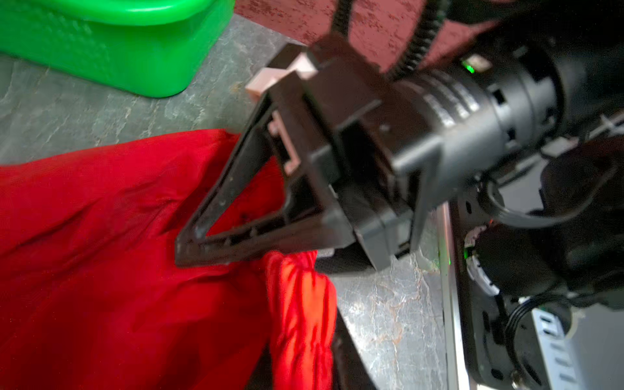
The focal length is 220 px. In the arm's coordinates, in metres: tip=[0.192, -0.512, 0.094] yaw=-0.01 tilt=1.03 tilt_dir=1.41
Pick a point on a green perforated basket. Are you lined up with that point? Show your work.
Green perforated basket: at (117, 50)
Going straight down, the gripper lands at: (307, 320)
Error right in the image ≈ -0.145 m
Error up in the image ≈ 0.173 m
Image right, in the arm's axes = (cos(yaw), sin(yaw)) = (cos(-0.01), sin(-0.01)) = (1.000, -0.010)
Image up, in the arm's axes = (-sin(yaw), cos(yaw)) = (0.010, 1.000)
Move = error right · image right + error up · image up = -0.145 · (1.000, -0.010) + 0.173 · (0.010, 1.000) = (-0.143, 0.174) m
Goal = tip + move = (0.192, -0.512) + (-0.143, 0.174) = (0.049, -0.338) m
Length of the move = √((-0.143)² + 0.174²) = 0.225 m
Lined up (within 0.02 m)? 0.225 ≥ 0.02, so no
